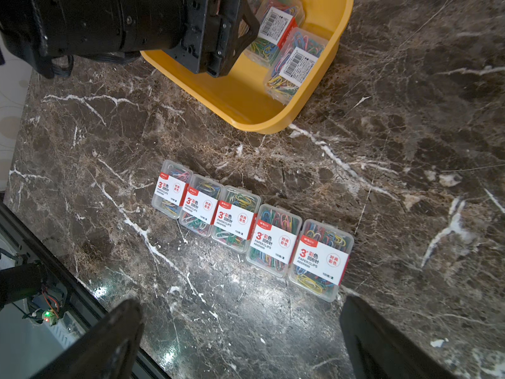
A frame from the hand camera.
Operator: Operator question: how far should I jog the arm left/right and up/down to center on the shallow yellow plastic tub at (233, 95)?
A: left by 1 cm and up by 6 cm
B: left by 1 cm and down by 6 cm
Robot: A: left by 1 cm and up by 6 cm
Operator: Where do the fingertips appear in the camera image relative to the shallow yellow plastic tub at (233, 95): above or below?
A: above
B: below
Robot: B: below
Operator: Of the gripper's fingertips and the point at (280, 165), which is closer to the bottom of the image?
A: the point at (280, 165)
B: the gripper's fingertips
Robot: B: the gripper's fingertips
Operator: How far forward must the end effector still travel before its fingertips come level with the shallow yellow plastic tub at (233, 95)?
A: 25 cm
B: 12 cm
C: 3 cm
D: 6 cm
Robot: A: 25 cm
